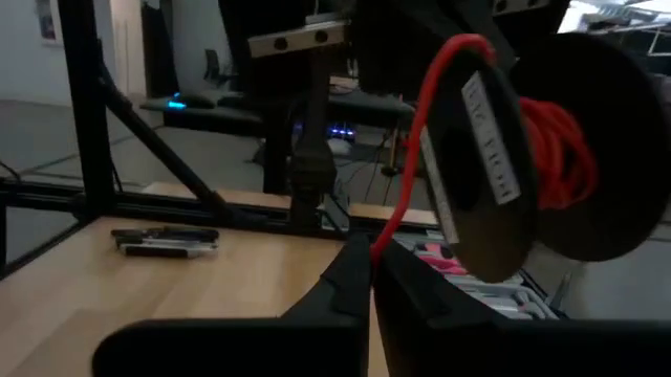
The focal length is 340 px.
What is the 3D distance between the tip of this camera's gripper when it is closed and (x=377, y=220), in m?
0.58

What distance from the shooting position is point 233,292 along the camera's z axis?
0.45m

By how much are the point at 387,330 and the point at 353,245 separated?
0.075ft

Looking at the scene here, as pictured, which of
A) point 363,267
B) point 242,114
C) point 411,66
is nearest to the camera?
point 363,267

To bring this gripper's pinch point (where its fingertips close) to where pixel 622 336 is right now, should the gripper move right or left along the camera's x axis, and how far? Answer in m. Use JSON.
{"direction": "right", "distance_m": 0.019}

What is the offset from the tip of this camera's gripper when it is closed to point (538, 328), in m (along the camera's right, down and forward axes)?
(0.010, -0.004, -0.074)

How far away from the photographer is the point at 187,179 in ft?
1.90

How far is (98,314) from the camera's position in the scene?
385 mm

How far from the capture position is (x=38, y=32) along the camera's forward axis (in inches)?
158.41

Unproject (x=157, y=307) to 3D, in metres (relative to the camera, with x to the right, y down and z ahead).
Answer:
(-0.218, 0.141, 0.407)

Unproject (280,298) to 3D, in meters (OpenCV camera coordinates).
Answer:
(-0.077, 0.144, 0.451)

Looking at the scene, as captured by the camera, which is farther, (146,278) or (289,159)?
(289,159)

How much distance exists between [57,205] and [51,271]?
205 mm

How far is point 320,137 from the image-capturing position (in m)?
0.57

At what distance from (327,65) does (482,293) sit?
432mm

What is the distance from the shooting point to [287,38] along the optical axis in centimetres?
16.8

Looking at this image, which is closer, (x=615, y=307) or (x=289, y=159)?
(x=289, y=159)

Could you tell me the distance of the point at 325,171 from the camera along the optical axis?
575 millimetres

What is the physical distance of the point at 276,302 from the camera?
44.4 centimetres

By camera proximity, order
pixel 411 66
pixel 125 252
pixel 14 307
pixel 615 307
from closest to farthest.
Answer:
pixel 411 66
pixel 14 307
pixel 125 252
pixel 615 307

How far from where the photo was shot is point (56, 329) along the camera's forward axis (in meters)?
0.36

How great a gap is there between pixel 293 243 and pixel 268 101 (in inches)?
16.86

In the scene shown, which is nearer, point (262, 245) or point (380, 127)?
point (262, 245)

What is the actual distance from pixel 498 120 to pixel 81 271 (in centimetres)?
54.4

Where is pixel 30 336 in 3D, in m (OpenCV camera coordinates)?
(-0.316, 0.150, 0.346)

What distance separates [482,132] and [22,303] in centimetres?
51.7

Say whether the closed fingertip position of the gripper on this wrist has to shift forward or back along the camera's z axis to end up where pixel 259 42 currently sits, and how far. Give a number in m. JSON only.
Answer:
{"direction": "forward", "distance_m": 0.055}
